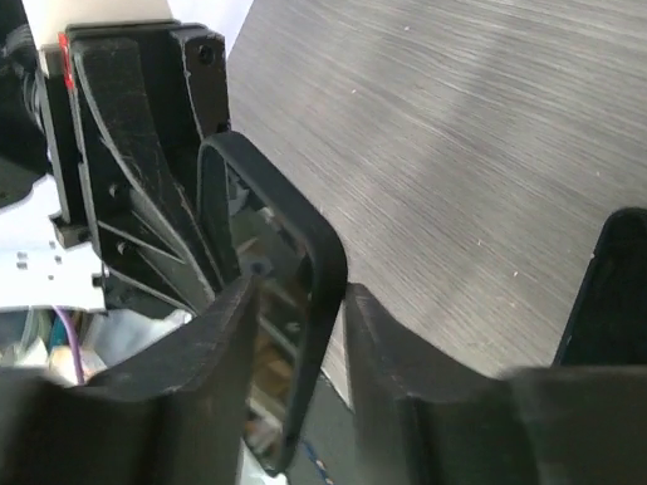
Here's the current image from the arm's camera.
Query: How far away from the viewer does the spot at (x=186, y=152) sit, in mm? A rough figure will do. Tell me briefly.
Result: About 205 millimeters.
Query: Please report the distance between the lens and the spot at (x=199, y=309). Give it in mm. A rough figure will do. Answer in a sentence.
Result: It's 199 millimeters away.
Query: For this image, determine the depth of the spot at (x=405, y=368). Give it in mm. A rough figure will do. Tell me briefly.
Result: Around 82 millimeters.
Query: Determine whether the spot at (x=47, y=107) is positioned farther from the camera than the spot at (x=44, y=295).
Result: no
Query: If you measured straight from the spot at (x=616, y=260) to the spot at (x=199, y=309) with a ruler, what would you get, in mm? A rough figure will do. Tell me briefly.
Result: About 225 millimeters.
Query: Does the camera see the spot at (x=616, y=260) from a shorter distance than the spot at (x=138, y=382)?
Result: no
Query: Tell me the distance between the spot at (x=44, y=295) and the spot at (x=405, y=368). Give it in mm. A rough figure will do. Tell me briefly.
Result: 437 millimeters
